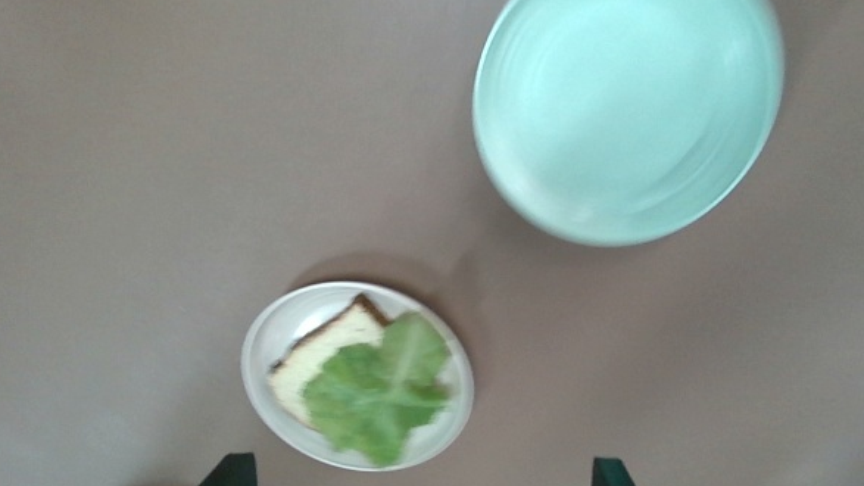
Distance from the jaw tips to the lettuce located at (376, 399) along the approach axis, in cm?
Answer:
33.2 centimetres.
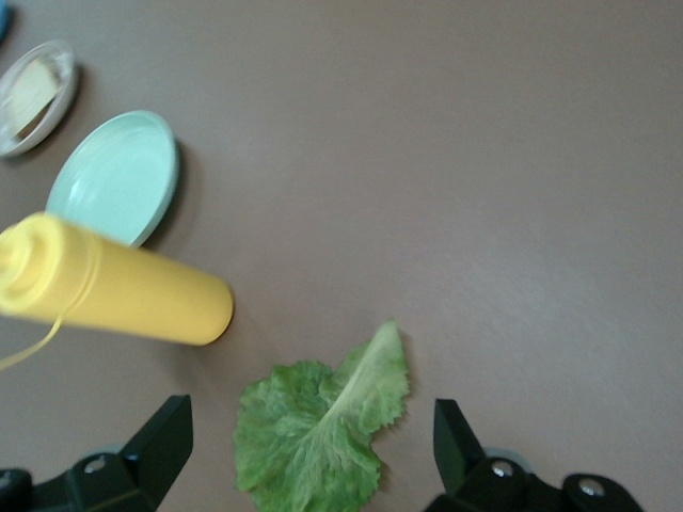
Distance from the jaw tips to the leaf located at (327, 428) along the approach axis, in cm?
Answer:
11.6 centimetres.
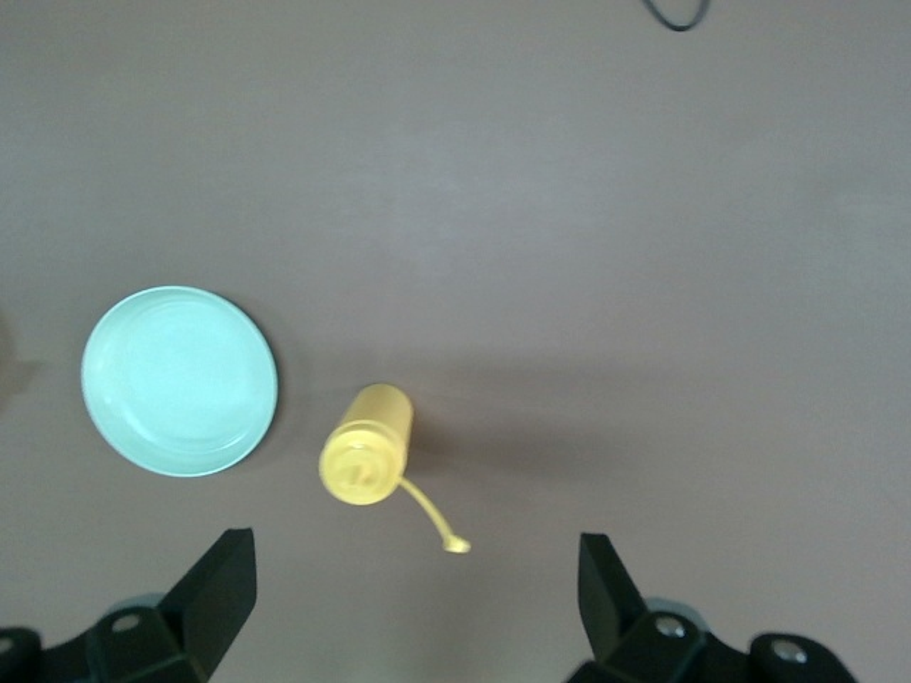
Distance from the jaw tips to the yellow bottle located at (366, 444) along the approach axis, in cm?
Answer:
25.0 centimetres.
